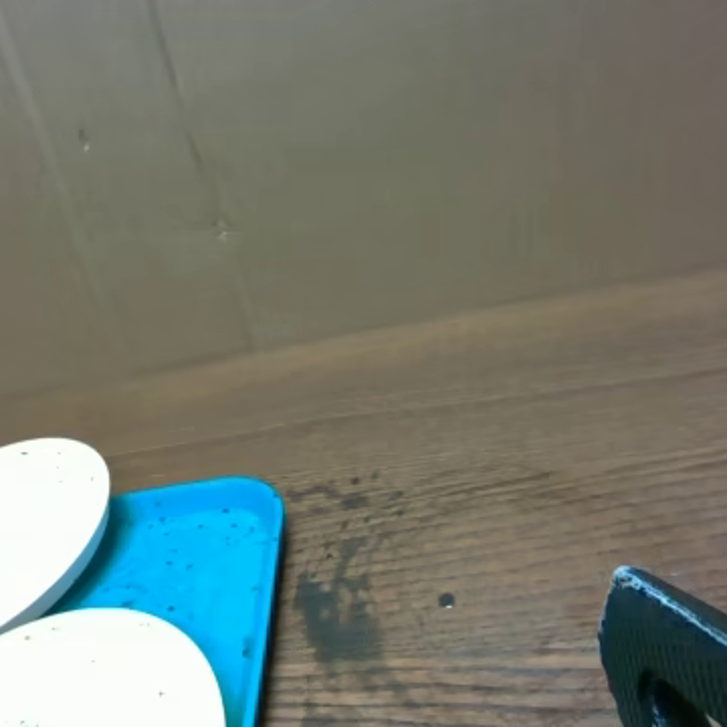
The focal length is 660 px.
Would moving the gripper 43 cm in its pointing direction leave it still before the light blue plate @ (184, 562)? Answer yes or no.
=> no
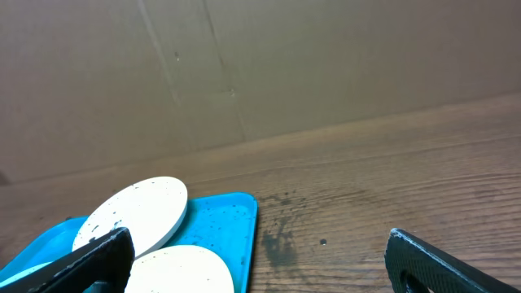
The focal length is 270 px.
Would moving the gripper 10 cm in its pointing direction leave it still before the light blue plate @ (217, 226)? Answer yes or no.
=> yes
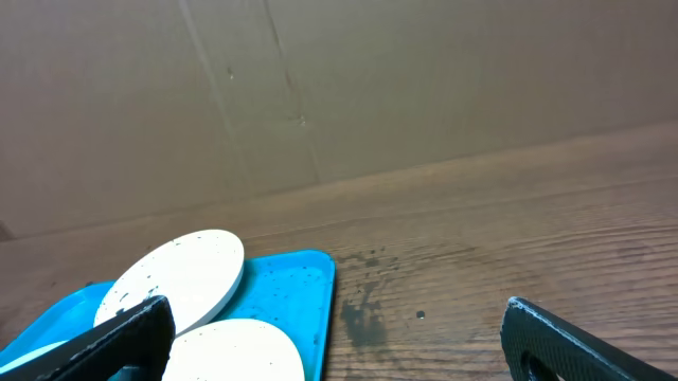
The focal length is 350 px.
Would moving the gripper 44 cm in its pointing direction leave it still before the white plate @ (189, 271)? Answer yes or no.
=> no
